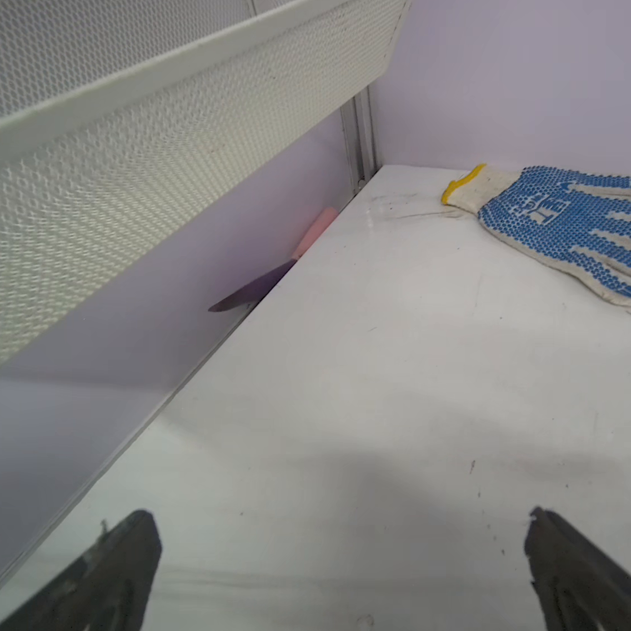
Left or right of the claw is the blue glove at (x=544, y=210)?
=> Right
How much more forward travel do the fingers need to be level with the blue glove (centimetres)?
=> 28 cm
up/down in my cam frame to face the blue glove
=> Up
